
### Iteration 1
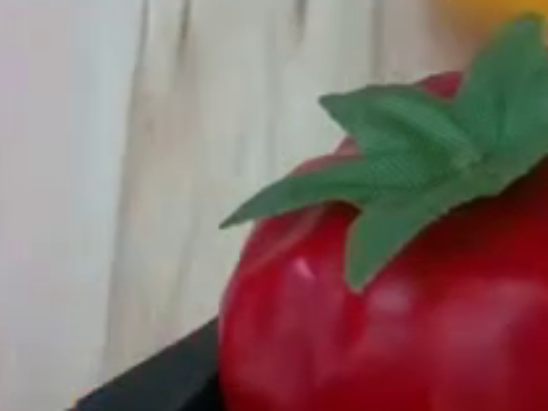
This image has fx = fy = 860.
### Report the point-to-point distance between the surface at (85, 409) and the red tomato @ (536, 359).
0.041 m.

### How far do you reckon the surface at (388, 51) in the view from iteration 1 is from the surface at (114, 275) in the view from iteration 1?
0.072 m.

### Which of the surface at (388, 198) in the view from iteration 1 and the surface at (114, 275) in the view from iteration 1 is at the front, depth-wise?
The surface at (388, 198) in the view from iteration 1.


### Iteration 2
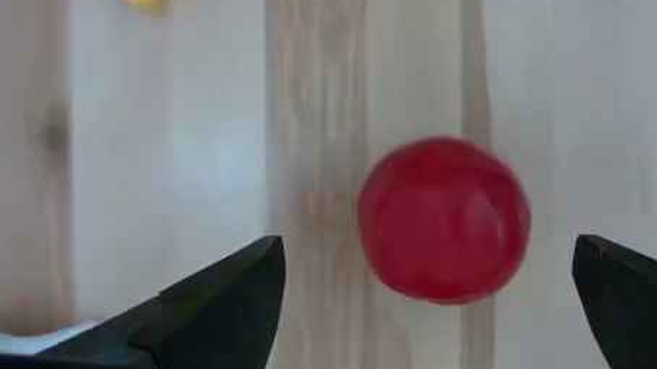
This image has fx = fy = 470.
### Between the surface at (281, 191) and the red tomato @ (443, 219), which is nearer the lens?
The red tomato @ (443, 219).

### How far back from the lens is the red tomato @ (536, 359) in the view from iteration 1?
0.063 m.

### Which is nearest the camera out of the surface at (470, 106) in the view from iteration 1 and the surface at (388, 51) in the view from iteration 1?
The surface at (470, 106) in the view from iteration 1.

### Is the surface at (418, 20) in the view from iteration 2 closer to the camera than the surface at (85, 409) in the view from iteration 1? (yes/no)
No.

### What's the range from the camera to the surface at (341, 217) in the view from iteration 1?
0.076 m.

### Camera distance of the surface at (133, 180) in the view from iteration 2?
0.225 m.

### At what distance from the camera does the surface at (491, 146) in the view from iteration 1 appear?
0.075 m.

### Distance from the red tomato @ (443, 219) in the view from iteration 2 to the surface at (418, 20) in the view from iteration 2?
0.100 m.

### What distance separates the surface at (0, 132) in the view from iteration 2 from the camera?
0.228 m.

